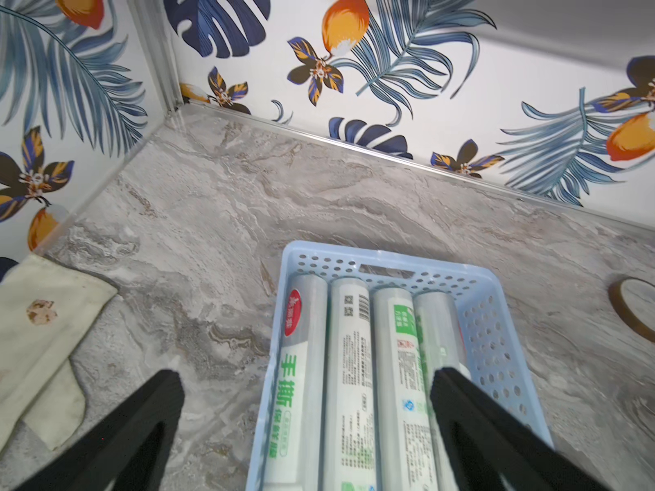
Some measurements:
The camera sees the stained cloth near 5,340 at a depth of 28.0 cm.
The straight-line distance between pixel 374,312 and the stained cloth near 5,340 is 41.2 cm.
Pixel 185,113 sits 51.9 cm from the camera.
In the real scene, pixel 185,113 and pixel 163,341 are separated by 41.9 cm, point to point.
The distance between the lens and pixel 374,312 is 34.0 cm.
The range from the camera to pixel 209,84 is 54.8 cm.
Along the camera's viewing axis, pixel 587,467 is 33.1 cm out.
